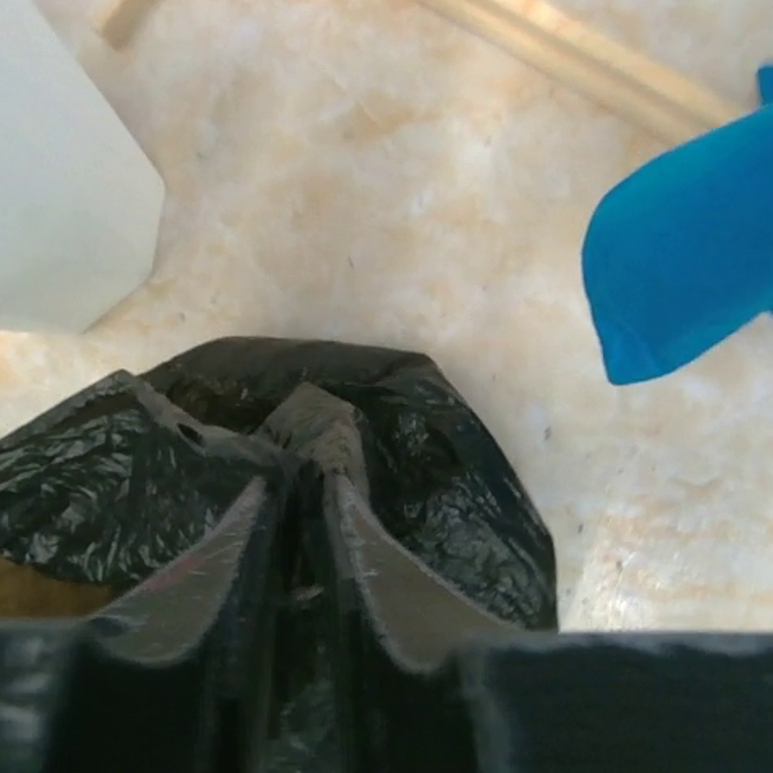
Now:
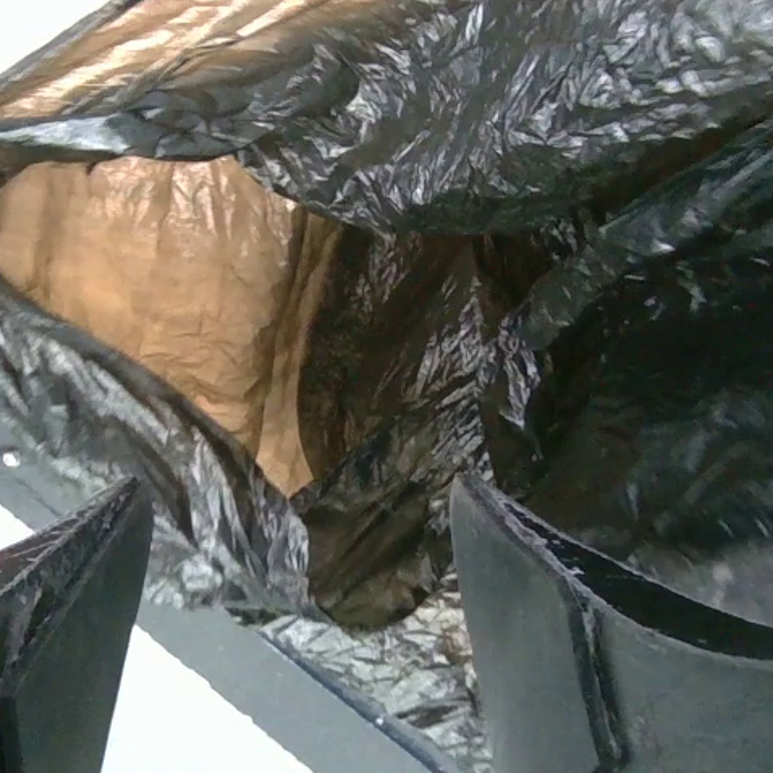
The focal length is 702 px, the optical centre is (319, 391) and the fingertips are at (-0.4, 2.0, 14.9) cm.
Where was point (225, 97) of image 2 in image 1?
out of view
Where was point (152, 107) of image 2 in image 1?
out of view
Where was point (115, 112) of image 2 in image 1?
out of view
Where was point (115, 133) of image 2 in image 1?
out of view
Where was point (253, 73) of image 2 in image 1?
[0, 505]
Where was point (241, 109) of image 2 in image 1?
out of view
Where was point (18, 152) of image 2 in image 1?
out of view
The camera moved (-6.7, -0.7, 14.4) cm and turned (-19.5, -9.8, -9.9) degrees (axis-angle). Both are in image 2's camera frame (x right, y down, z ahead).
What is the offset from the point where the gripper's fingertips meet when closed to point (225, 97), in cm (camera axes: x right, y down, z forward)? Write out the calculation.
In image 1: out of view, so can't triangulate
Depth by eye ≈ 16.3 cm
Right of the camera = (x - centre x) * depth / focal length = (225 - 319) * 16.3 / 702 = -2.2 cm
Down from the camera = (y - centre y) * depth / focal length = (97 - 391) * 16.3 / 702 = -6.8 cm
Offset = (right, down, depth) - fingertips = (-2.2, -6.8, 16.3) - (-0.4, 2.0, 14.9) = (-1.8, -8.8, 1.4) cm
Is that point where the fingertips would close? no
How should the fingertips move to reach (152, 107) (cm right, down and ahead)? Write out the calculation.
In image 1: out of view, so can't triangulate
Depth by eye ≈ 16.6 cm
Right of the camera = (x - centre x) * depth / focal length = (152 - 319) * 16.6 / 702 = -3.9 cm
Down from the camera = (y - centre y) * depth / focal length = (107 - 391) * 16.6 / 702 = -6.7 cm
Offset = (right, down, depth) - fingertips = (-3.9, -6.7, 16.6) - (-0.4, 2.0, 14.9) = (-3.5, -8.7, 1.7) cm
Is that point where the fingertips would close? no
